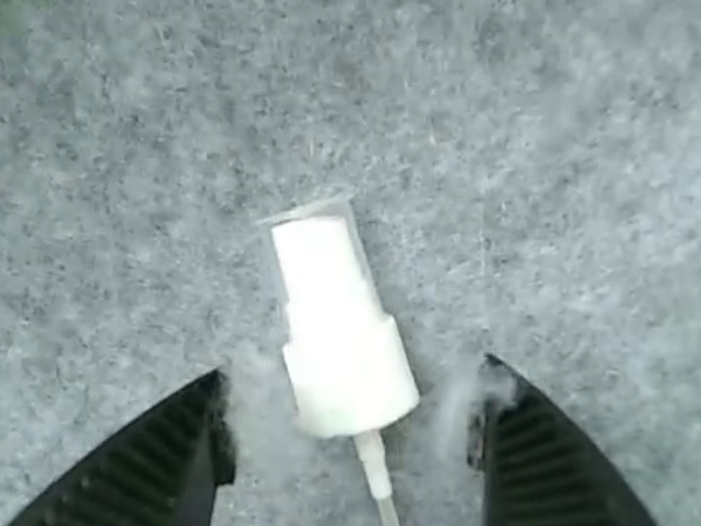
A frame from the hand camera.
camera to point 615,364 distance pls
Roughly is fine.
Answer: about 15 cm
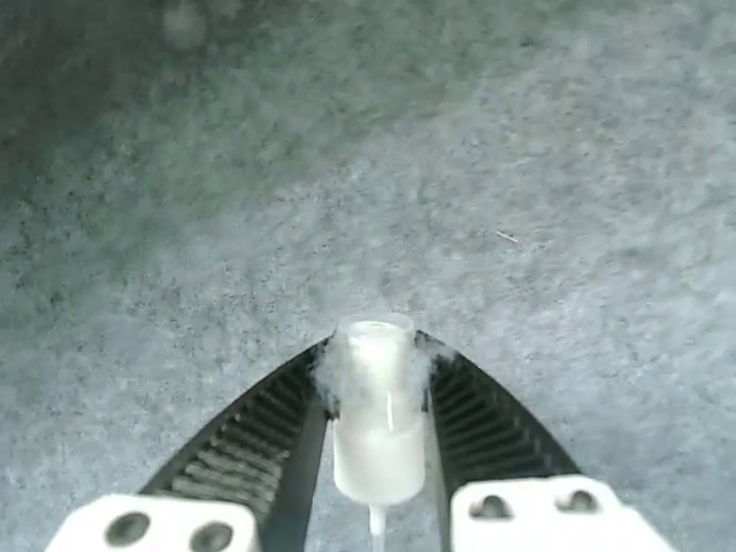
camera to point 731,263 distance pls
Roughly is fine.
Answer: about 16 cm
